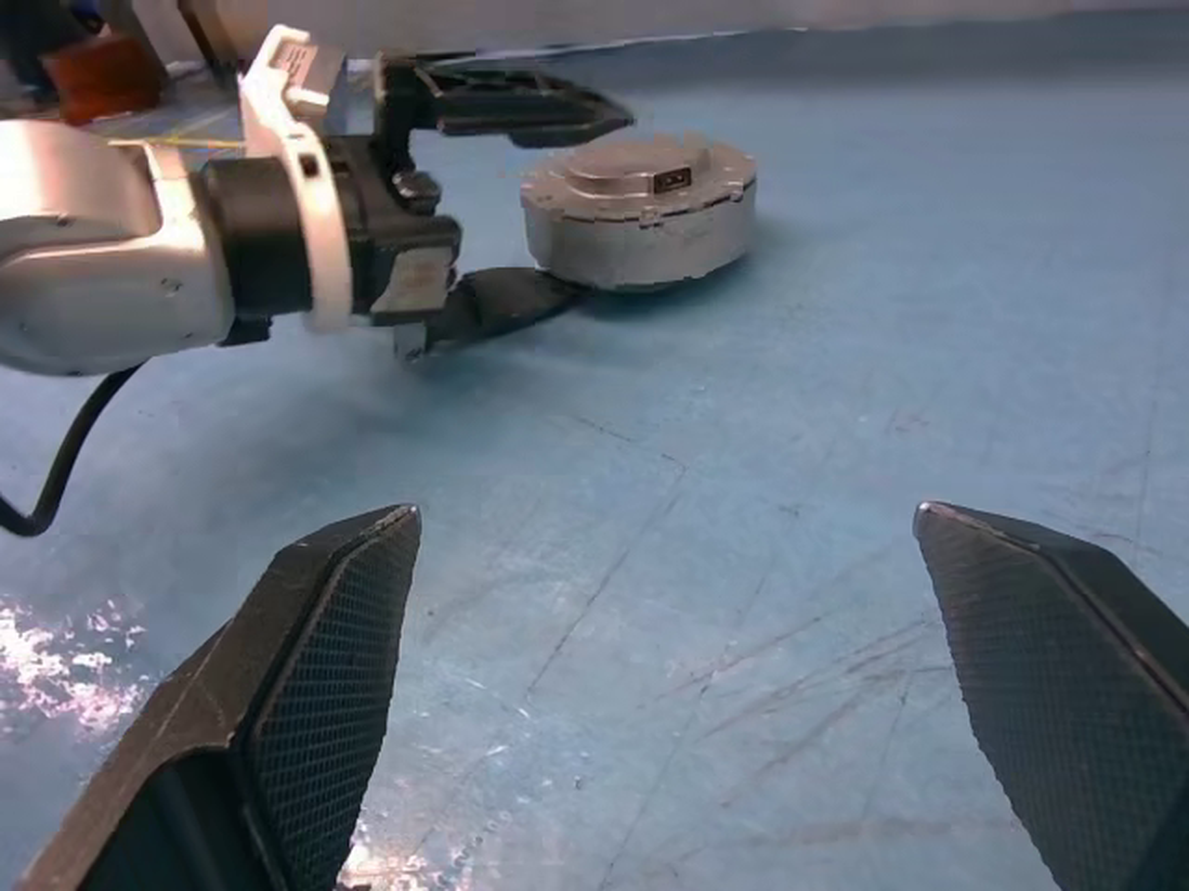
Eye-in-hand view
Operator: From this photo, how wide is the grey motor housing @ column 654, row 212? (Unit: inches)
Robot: 3.5 inches
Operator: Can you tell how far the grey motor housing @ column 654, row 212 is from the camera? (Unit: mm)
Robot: 262 millimeters
